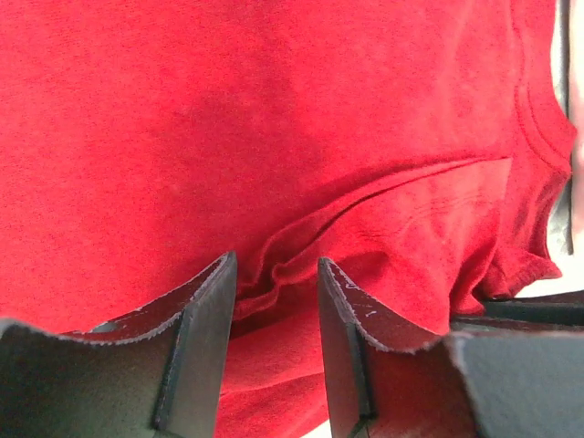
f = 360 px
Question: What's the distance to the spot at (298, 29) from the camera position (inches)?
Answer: Approx. 5.1 in.

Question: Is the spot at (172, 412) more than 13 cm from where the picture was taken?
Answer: No.

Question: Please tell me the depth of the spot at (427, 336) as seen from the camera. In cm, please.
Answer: Approx. 7.2 cm.

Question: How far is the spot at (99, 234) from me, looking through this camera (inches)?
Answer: Approx. 4.9 in.

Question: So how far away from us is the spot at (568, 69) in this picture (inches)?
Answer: Approx. 7.9 in.

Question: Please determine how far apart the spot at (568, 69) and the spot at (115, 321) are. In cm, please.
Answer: Approx. 25.6 cm.

